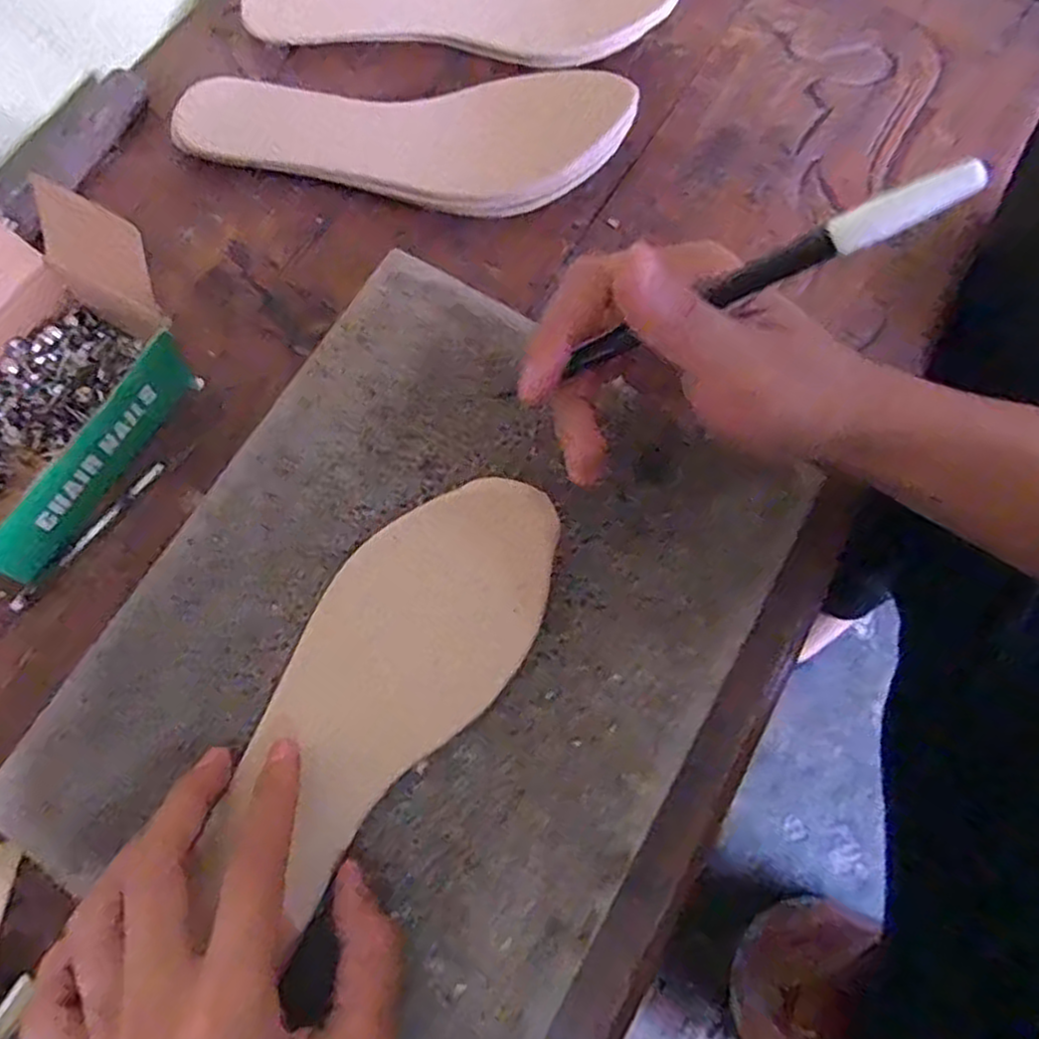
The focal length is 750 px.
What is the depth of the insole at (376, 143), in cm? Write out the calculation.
Edge pixels: (170, 135), (633, 126)
True size parallel to the image plane ≈ 23.8 cm
Size in pixels = √((633 - 170)² + (135 - 126)²) = 463 px
Distance from the camera = focal length · true size / size in pixels = 750 · 23.8 / 463 = 38.6 cm
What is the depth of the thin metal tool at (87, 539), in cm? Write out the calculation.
Edge pixels: (11, 611), (163, 463)
True size parallel to the image plane ≈ 9.4 cm
Size in pixels = √((163 - 11)² + (611 - 463)²) = 212 px
Distance from the camera = focal length · true size / size in pixels = 750 · 9.4 / 212 = 33.3 cm
